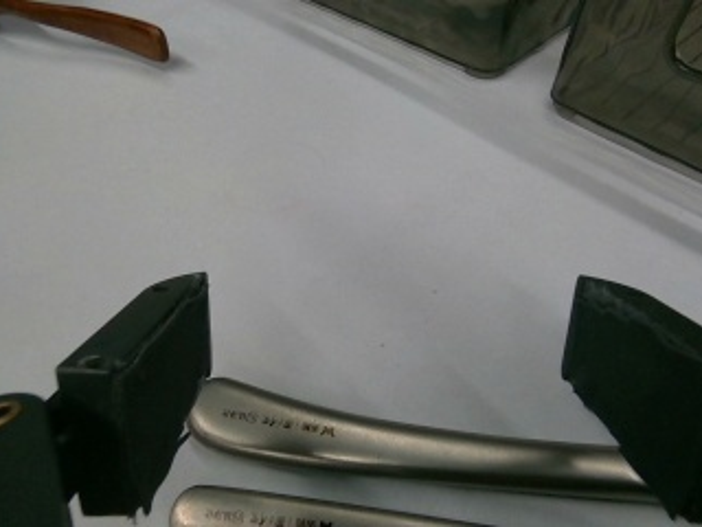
How far away does the point at (646, 150) sit from the point where this was shot? Report lengths in cm.

17.2

Is the point at (459, 427) nearer the camera than the point at (108, 71) is? Return a boolean.

true

How far does the point at (481, 146) lie from the point of view of this shot? Report lengths in cm.

18.1

Say which is nearer to the lens: the point at (23, 301) or the point at (121, 409).

point at (121, 409)

depth of the point at (270, 165)
Report lengths in cm.

18.2

